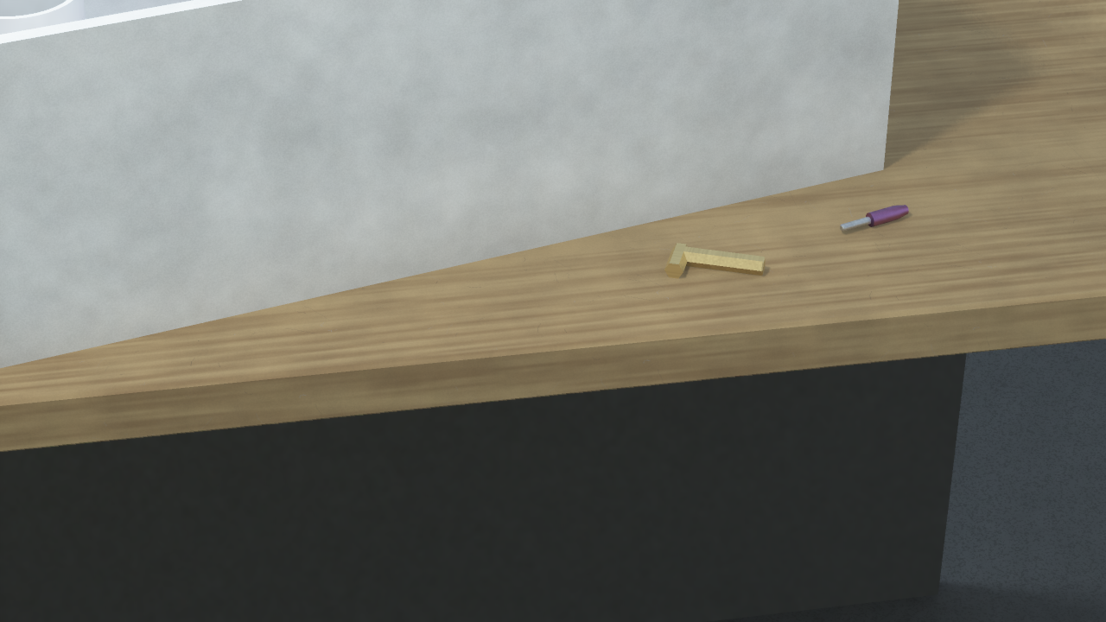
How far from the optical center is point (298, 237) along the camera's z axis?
1.198 metres

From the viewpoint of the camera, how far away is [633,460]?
2.104 metres

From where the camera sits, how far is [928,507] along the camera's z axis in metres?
2.194

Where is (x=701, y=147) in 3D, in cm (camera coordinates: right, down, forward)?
(7.7, -8.6, 127.1)

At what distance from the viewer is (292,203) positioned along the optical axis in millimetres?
1186

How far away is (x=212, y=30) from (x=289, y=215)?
111mm

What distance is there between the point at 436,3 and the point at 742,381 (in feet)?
3.167

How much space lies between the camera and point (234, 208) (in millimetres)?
1175

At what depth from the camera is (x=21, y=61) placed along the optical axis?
3.575 feet

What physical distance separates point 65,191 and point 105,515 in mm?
942

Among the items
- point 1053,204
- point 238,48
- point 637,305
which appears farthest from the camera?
point 1053,204

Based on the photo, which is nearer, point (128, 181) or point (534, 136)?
point (128, 181)

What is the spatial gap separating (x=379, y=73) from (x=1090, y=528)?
53.28 inches

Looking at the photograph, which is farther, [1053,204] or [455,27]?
[1053,204]

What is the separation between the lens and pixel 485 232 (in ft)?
4.077

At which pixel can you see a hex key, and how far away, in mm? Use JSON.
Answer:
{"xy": [712, 261], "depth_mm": 1240}

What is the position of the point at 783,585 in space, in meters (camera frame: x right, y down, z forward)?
(0.210, 0.250, 2.214)

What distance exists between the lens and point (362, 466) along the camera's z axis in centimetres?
205.5
